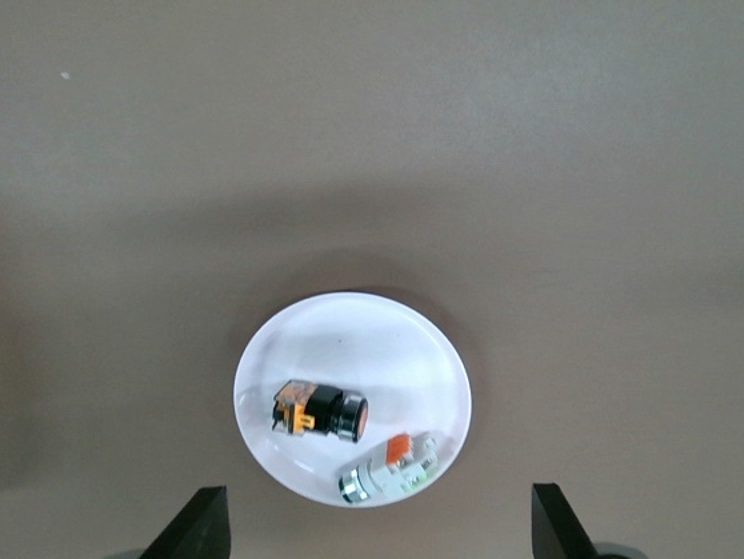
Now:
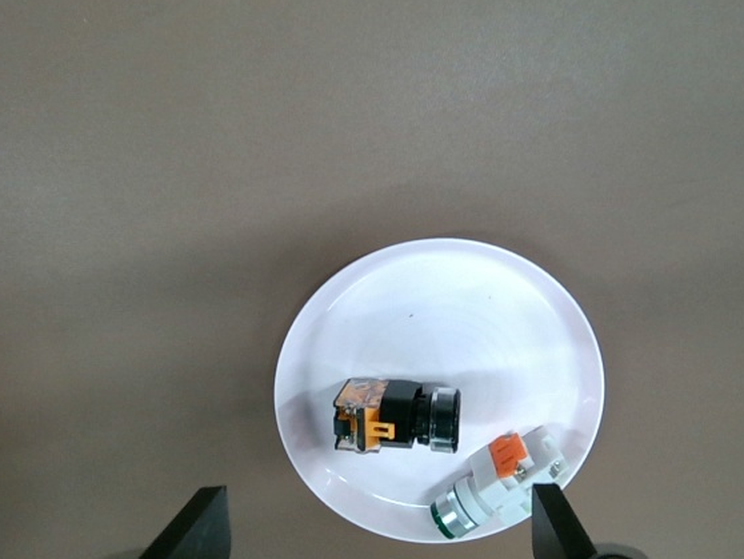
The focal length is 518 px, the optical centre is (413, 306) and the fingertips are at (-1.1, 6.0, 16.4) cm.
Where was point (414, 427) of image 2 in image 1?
[328, 422]
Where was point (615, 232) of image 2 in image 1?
[493, 302]
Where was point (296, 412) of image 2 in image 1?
[249, 399]
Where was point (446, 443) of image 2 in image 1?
[348, 436]
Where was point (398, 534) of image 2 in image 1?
[314, 496]
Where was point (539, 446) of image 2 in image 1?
[421, 445]
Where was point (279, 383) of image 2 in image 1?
[238, 377]
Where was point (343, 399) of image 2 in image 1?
[282, 395]
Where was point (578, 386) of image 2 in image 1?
[456, 407]
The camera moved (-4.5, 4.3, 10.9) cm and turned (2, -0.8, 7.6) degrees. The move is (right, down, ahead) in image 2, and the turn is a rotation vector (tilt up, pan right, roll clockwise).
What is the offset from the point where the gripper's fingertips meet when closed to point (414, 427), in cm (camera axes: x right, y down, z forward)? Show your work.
Match in image 1: (328, 422)
Lens distortion: small
With the camera's turn undone = (328, 422) rotated by (-2, 0.8, -7.6) degrees = (352, 451)
Disparity in x = 352 - 414 = -62 px
Pixels from centre = 352 - 413 = -61 px
Depth = (focal length * move right - pixels from centre * move ahead) / disparity = (518 * (-4.5) - (-61) * 10.9) / (-62) = (-2331 - (-664.9)) / (-62) = -1666.1 / (-62) = 26.9 cm
Right of the camera = (x - centre x) * depth / focal length = (414 - 413) * 26.9 / 518 = 0.1 cm
Down from the camera = (y - centre y) * depth / focal length = (427 - 306) * 26.9 / 518 = 6.3 cm
Offset = (right, down, depth) - fingertips = (0.1, 6.3, 26.9) - (-1.1, 6.0, 16.4) = (1.2, 0.3, 10.5) cm
Between the fingers? no
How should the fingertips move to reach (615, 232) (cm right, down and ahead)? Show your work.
Match in image 1: (493, 302)
Lens distortion: small
With the camera's turn undone = (493, 302) rotated by (-2, 0.8, -7.6) degrees = (500, 309)
Disparity in x = 500 - 615 = -115 px
Pixels from centre = 500 - 413 = 87 px
Depth = (focal length * move right - pixels from centre * move ahead) / disparity = (518 * (-4.5) - 87 * 10.9) / (-115) = (-2331 - 948.3) / (-115) = -3279.3 / (-115) = 28.5 cm
Right of the camera = (x - centre x) * depth / focal length = (615 - 413) * 28.5 / 518 = 11.1 cm
Down from the camera = (y - centre y) * depth / focal length = (232 - 306) * 28.5 / 518 = -4.1 cm
Offset = (right, down, depth) - fingertips = (11.1, -4.1, 28.5) - (-1.1, 6.0, 16.4) = (12.2, -10.1, 12.1) cm
Between the fingers? no
